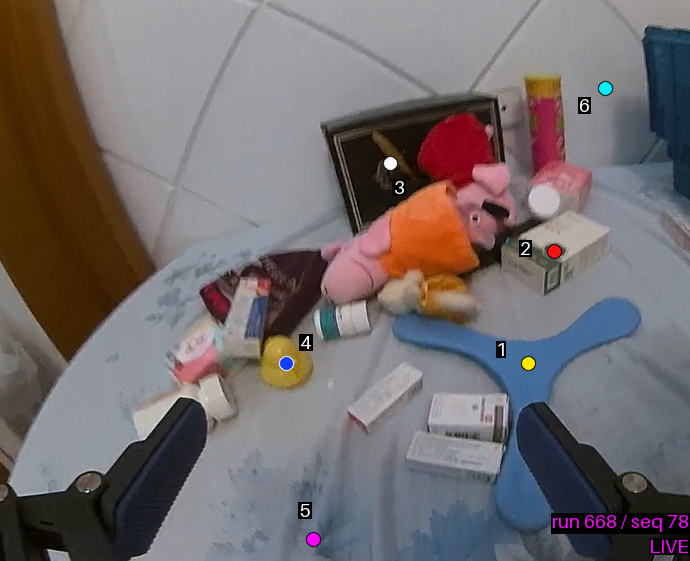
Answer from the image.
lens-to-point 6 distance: 0.558 m
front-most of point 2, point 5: point 5
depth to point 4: 0.353 m
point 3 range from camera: 0.540 m
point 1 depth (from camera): 0.300 m
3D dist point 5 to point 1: 0.232 m
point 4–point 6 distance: 0.786 m
